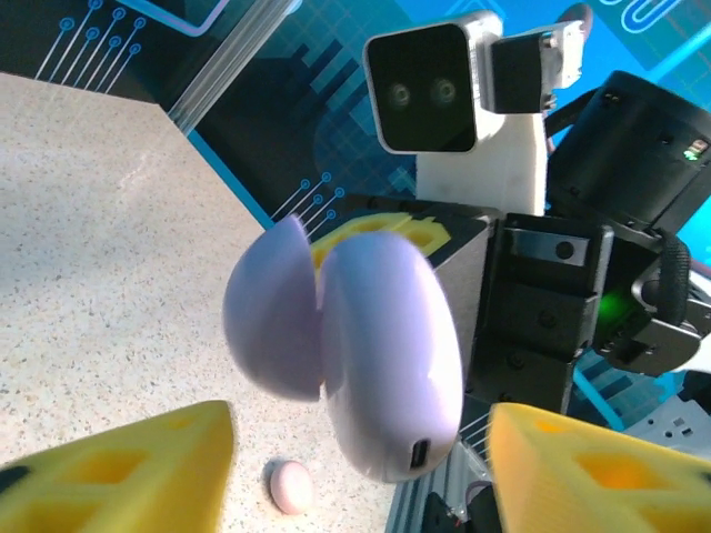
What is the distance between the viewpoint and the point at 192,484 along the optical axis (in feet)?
0.24

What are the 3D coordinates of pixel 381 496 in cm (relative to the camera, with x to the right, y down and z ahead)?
(3.2, 28.1, 52.3)

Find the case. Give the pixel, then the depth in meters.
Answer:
[383,355], 0.066 meters

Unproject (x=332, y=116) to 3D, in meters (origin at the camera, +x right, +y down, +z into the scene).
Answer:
(-0.040, -0.262, 0.757)

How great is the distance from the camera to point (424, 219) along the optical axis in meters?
0.14

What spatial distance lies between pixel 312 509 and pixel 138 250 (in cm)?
33.7

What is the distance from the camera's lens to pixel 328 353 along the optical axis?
0.08 meters

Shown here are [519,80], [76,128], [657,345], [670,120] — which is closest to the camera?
[519,80]

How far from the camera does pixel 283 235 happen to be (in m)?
0.08

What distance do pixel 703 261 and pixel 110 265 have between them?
31.55 inches

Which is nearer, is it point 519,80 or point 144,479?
point 144,479

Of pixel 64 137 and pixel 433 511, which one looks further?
pixel 433 511

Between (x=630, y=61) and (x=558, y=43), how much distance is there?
2.064 feet

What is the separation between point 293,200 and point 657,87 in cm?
68.0

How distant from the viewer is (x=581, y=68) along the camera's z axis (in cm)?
63.7

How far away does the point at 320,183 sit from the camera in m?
0.79

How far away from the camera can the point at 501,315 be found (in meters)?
0.15

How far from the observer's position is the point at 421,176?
176 mm
